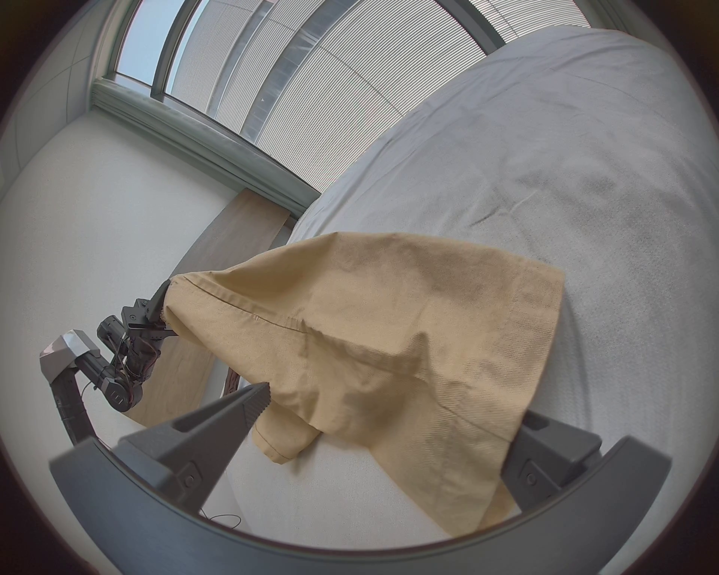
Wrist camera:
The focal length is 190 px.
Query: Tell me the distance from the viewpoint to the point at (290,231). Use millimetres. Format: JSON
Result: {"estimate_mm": 1328}
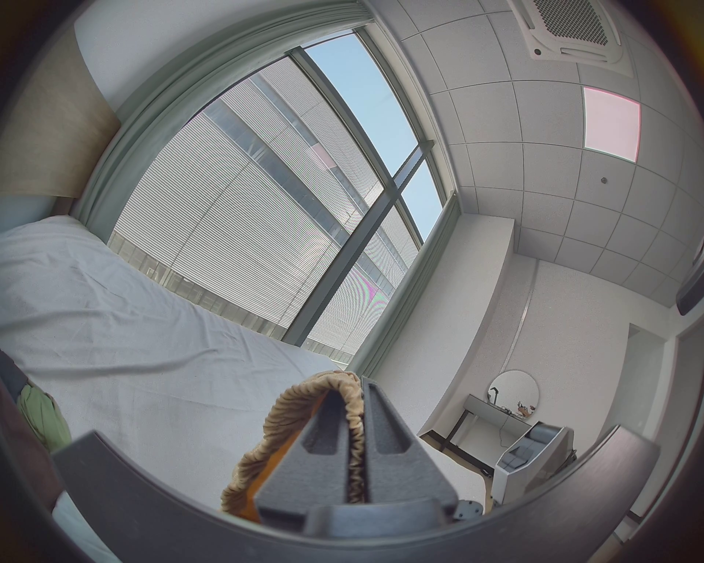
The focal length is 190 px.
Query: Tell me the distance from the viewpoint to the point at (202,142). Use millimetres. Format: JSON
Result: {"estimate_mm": 719}
